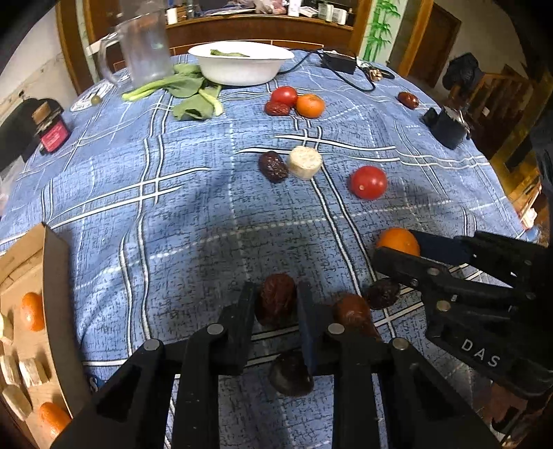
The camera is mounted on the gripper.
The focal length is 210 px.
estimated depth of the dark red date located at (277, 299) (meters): 0.110
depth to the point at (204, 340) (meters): 0.069
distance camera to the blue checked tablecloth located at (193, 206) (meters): 0.143
